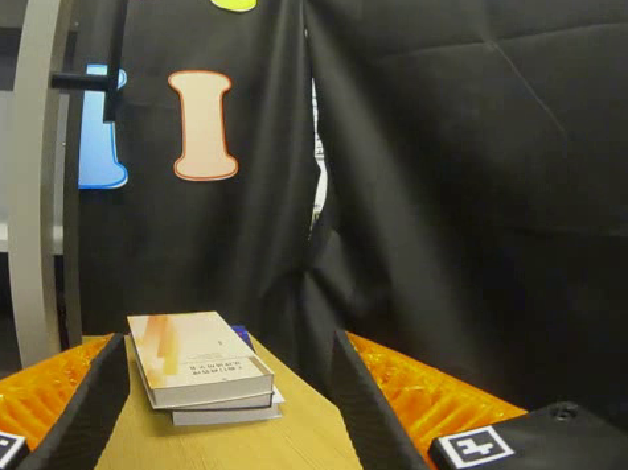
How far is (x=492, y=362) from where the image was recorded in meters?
0.775

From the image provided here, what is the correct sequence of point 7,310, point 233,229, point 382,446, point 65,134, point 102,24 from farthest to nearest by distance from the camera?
1. point 233,229
2. point 102,24
3. point 7,310
4. point 65,134
5. point 382,446

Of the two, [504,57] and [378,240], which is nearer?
[504,57]

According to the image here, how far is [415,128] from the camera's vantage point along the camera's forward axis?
33.45 inches

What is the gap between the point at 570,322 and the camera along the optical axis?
0.660 m

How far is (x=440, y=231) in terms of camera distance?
855mm

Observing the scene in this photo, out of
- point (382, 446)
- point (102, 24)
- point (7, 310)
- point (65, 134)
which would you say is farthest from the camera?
point (102, 24)

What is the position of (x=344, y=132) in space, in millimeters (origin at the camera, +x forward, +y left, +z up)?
(1016, -81, 283)

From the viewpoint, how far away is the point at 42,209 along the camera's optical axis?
0.532ft

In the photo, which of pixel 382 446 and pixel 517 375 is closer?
pixel 382 446

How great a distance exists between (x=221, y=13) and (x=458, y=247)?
33.81 inches

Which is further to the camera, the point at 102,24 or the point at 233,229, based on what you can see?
the point at 233,229

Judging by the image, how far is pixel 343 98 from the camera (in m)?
1.000

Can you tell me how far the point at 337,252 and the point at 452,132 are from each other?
467 millimetres

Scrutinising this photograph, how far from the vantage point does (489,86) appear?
707mm

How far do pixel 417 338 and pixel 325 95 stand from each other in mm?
716

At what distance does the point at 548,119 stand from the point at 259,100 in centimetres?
69.9

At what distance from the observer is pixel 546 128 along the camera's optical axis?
64.6 centimetres

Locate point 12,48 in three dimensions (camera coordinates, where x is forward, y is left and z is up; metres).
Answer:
(0.472, 0.467, 0.321)

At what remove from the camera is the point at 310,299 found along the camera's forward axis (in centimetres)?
111.1

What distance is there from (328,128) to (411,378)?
1009 mm

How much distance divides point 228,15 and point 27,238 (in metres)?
1.020

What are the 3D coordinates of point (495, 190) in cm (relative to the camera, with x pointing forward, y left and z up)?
(74.1, -34.3, 7.9)
